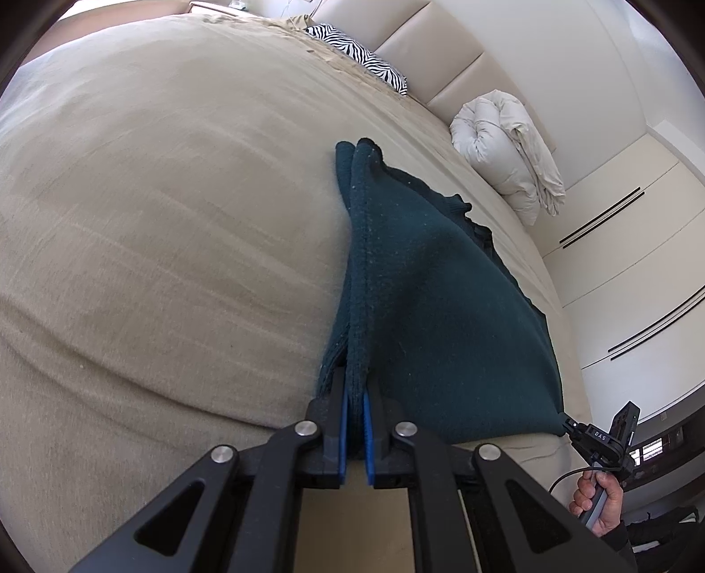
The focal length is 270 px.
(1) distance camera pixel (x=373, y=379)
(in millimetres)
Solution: about 109 mm
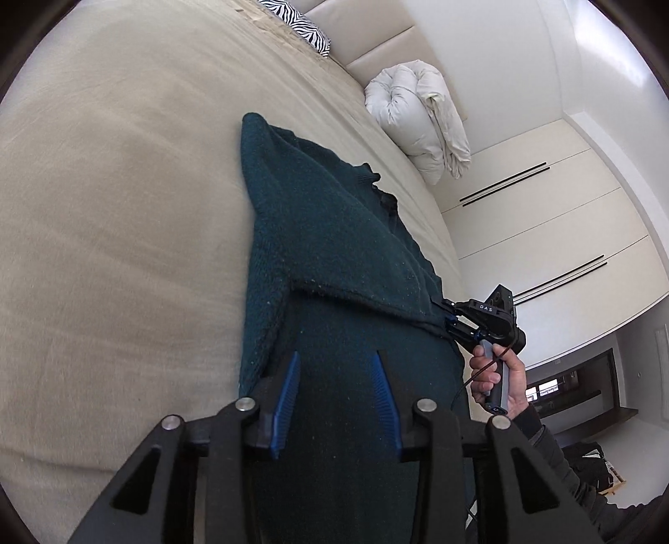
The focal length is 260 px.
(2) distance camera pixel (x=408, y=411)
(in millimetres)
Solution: about 75 mm
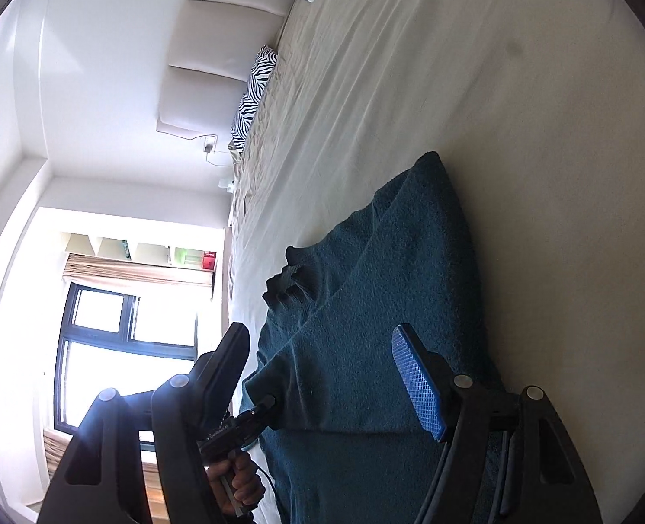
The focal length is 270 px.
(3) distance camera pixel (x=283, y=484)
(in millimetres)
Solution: about 347 mm
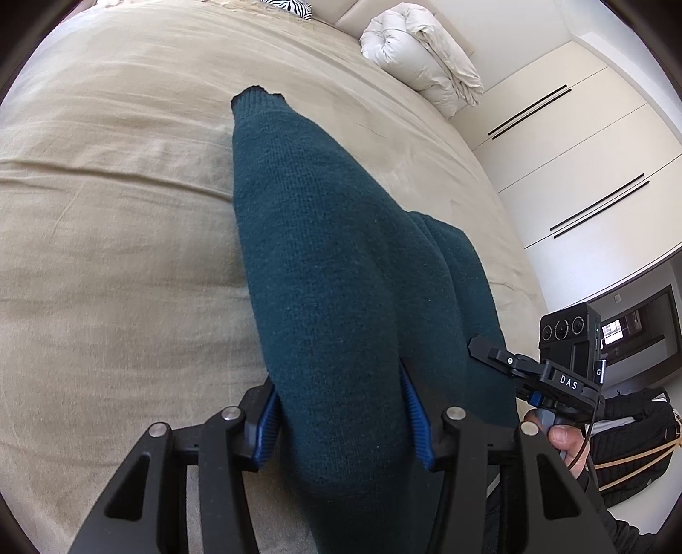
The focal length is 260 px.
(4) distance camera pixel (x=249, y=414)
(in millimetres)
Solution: about 74 mm
